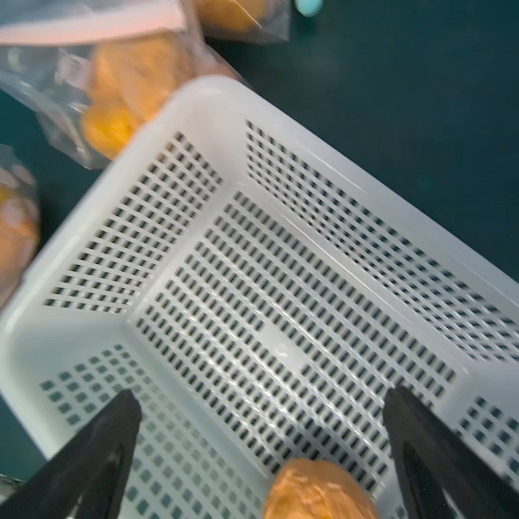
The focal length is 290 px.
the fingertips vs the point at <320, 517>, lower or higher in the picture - Higher.
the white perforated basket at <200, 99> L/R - Left.
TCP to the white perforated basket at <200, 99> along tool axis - 7.4 in.
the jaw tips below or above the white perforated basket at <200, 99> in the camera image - Below.
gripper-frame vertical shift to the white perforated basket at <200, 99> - 3.3 in up.
